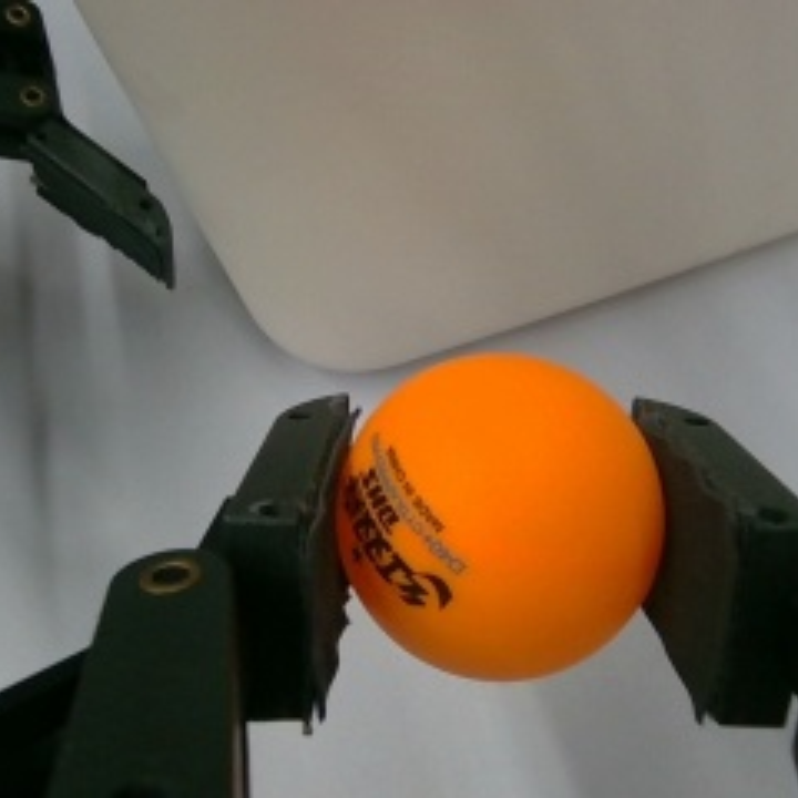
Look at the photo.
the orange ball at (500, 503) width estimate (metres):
0.03
